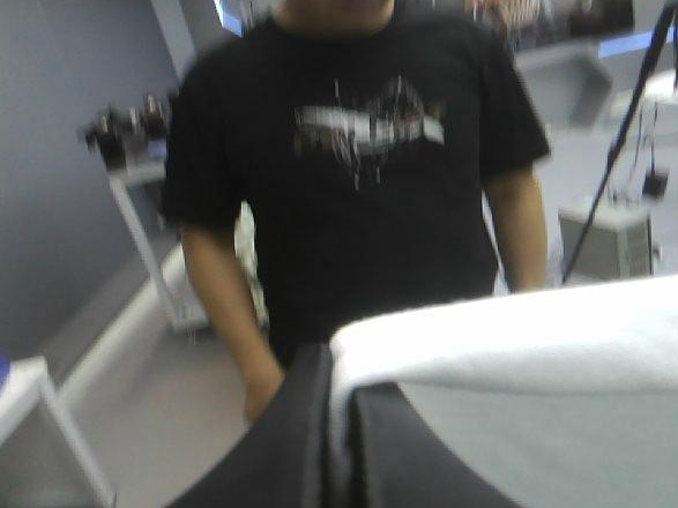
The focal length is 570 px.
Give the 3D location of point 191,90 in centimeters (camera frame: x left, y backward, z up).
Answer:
(17.3, -66.6, 19.2)

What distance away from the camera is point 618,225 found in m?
2.071

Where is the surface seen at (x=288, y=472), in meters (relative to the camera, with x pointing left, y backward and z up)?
(0.006, -0.073, -0.027)

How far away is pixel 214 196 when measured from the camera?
0.718m

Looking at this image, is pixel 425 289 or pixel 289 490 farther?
pixel 425 289

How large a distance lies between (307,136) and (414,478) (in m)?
0.584

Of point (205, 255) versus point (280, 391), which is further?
point (205, 255)

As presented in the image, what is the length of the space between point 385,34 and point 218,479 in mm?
614

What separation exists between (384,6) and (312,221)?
0.817ft

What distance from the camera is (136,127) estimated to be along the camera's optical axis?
226.8 cm

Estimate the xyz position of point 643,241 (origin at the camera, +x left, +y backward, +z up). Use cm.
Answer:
(-111.4, -211.0, 4.6)

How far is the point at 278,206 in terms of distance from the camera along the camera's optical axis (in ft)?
2.195

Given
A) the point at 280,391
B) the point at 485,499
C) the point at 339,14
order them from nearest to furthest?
the point at 485,499
the point at 280,391
the point at 339,14

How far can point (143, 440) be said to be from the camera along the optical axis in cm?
211.7

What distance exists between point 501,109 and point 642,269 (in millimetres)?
1749

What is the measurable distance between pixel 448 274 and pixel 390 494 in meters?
0.642

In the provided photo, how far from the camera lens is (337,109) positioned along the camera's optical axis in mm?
627

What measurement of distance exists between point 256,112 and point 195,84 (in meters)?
0.088

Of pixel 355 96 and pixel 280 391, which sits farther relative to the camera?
pixel 355 96

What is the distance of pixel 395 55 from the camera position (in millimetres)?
622

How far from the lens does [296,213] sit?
66.5cm

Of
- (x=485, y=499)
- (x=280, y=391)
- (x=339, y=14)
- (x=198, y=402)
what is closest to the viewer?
(x=485, y=499)

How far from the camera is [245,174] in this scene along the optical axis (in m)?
0.675
